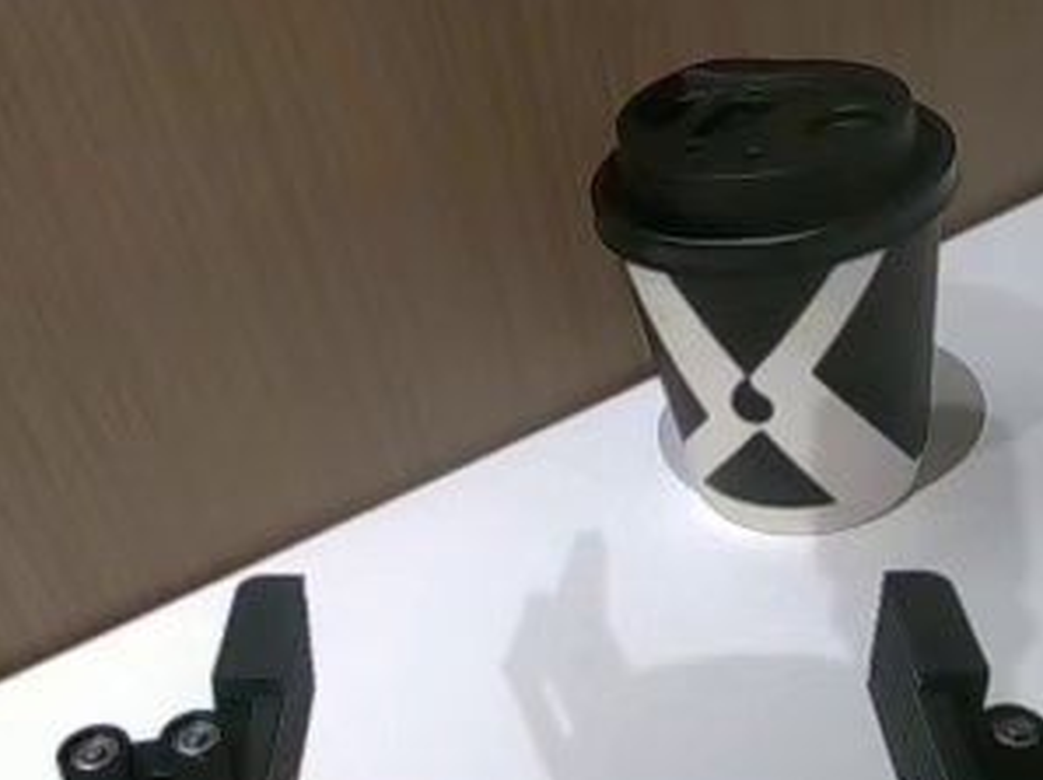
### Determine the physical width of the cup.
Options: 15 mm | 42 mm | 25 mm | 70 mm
70 mm

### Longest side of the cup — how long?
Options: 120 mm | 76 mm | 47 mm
120 mm

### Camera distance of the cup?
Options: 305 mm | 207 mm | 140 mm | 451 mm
305 mm

